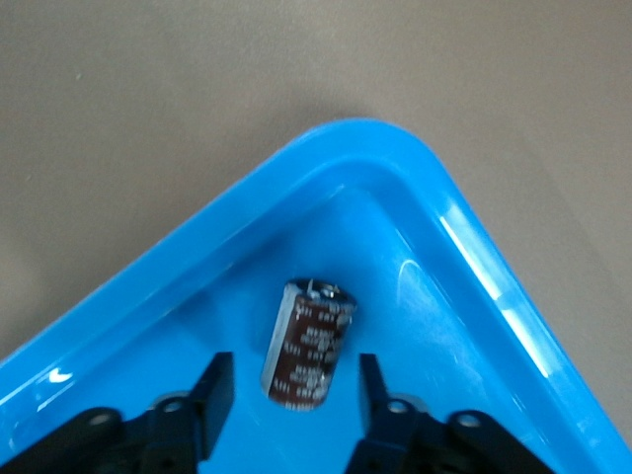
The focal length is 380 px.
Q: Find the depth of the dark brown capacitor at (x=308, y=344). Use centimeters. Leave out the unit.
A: 14.4
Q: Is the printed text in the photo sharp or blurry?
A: Blurry
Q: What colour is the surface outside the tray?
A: Greyish beige
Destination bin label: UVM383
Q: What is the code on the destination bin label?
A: UVM383
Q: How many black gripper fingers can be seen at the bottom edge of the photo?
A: Two
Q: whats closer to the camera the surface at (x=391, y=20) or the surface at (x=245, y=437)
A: surface at (x=391, y=20)
